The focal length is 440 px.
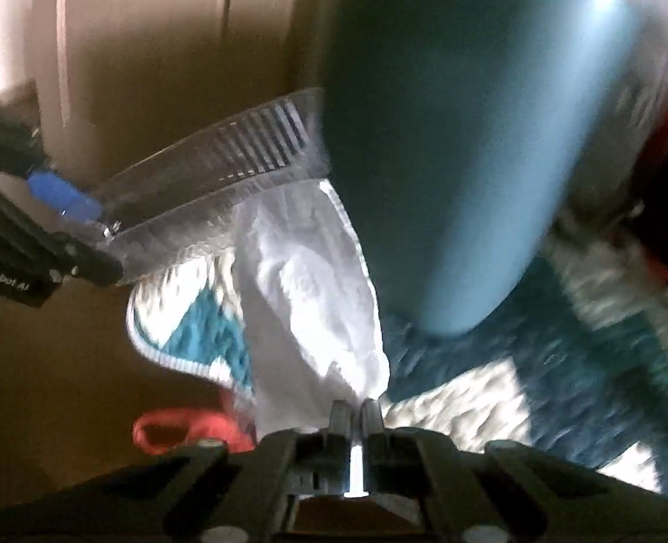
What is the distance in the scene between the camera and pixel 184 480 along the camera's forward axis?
70mm

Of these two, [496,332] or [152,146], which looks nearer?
[496,332]

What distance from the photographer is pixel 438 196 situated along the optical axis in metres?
0.287

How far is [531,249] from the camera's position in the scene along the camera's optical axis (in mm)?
328

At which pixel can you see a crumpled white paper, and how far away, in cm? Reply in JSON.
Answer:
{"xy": [313, 308], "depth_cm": 15.4}

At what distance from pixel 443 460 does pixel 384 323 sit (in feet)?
0.933

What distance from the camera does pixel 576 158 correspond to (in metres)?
0.265

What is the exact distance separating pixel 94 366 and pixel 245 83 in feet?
2.006

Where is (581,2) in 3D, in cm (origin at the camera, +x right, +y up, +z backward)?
(12.7, 14.7, -17.7)

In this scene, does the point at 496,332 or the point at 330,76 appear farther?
the point at 496,332

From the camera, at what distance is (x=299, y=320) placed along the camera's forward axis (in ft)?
0.503

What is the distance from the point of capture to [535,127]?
23.3 centimetres

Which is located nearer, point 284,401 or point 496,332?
point 284,401

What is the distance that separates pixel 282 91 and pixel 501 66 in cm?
67.4

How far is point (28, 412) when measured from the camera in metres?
0.619

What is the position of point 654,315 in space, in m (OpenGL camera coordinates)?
(0.391, -0.047, -0.437)

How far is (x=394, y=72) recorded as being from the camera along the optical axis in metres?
0.261

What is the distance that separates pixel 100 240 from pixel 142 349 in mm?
304

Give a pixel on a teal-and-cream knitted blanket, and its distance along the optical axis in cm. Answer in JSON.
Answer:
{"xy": [575, 379], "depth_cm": 34.1}
